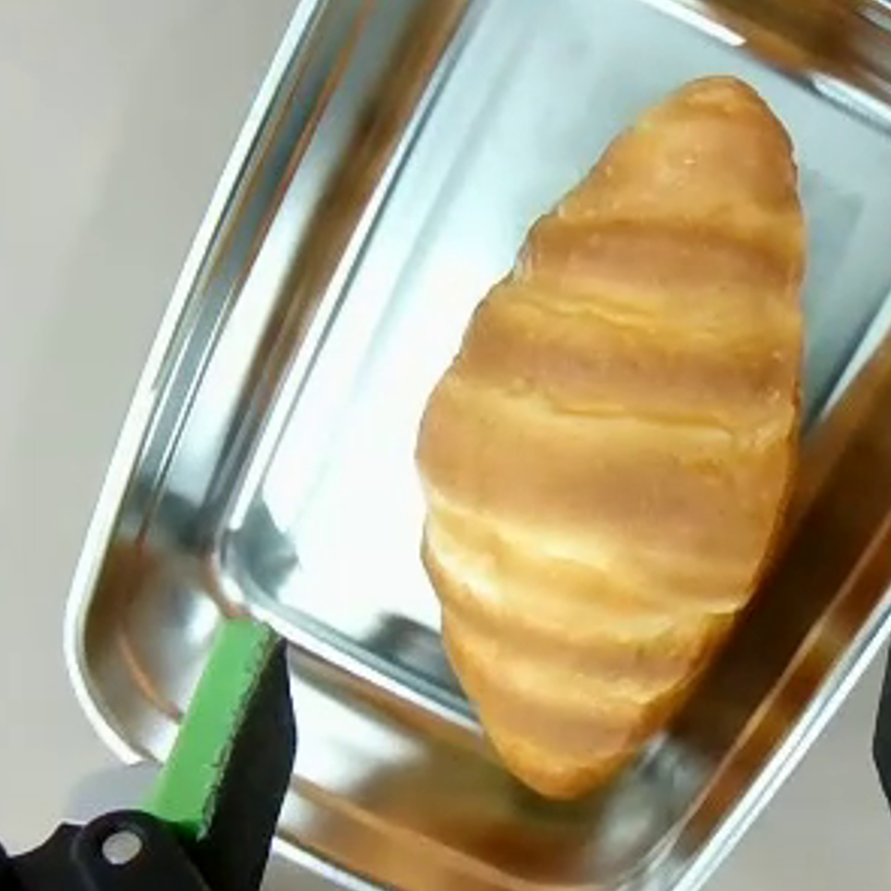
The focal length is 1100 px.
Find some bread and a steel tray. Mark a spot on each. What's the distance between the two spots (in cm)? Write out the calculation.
Bread: at (623, 430), depth ~ 17.8 cm
Steel tray: at (409, 197), depth ~ 21.1 cm
Gap across the image ~ 5.9 cm
Depth gap = 21.1 - 17.8 = 3.3 cm
Distance = sqrt(gap across the image**2 + depth gap**2) = sqrt(5.9**2 + 3.3**2) = 6.8 cm
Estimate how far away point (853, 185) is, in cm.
20.4
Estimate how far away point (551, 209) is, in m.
0.211
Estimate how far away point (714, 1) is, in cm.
19.6
